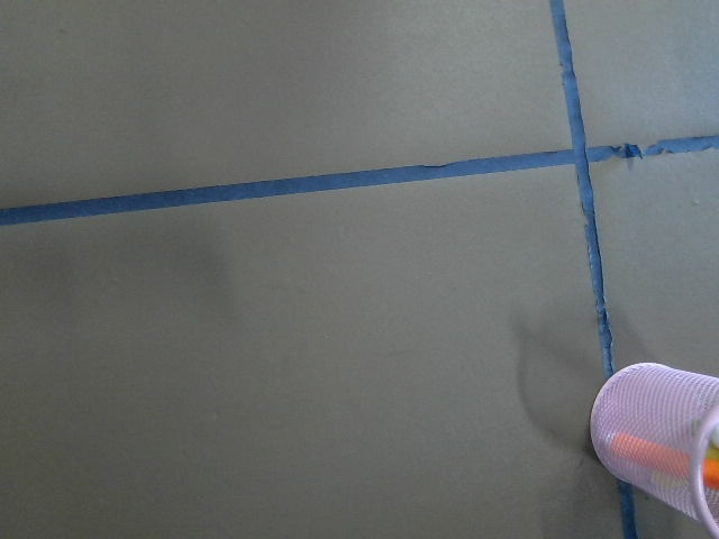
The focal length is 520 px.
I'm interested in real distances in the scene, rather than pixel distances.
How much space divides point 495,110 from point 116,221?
0.25 meters

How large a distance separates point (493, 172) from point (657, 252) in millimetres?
128

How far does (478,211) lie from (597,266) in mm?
90

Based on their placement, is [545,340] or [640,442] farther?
[545,340]

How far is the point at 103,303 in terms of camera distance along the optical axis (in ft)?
1.04

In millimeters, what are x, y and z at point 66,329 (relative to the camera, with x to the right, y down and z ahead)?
(-176, 34, 313)

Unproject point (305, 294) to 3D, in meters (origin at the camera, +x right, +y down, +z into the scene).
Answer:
(-0.035, 0.014, 0.331)

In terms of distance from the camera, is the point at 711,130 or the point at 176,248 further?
the point at 711,130

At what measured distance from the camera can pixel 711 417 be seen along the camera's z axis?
25.6 centimetres

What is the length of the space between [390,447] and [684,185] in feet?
0.89

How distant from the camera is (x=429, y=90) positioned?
0.35 m

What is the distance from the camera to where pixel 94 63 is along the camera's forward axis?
322mm

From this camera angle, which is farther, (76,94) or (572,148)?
(572,148)

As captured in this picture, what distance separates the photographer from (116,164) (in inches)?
12.63

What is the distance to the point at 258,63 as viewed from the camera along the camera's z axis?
33.4 centimetres

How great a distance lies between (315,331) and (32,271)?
17.3 cm

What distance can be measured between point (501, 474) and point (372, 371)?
10.9 cm

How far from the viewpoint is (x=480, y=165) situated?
0.35 metres

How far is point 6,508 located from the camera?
30.5 centimetres

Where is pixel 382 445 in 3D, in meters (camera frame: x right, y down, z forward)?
(0.014, 0.110, 0.332)

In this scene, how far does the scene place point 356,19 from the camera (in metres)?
0.34
